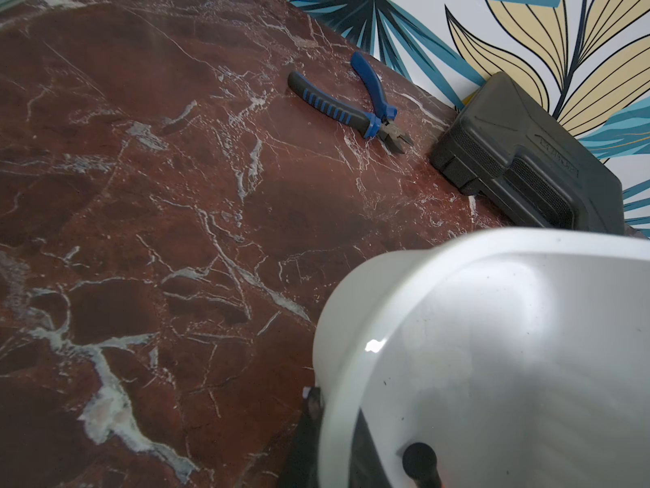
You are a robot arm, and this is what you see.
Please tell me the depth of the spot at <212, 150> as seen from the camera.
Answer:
0.235 m.
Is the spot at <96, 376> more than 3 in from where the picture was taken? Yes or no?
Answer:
Yes.
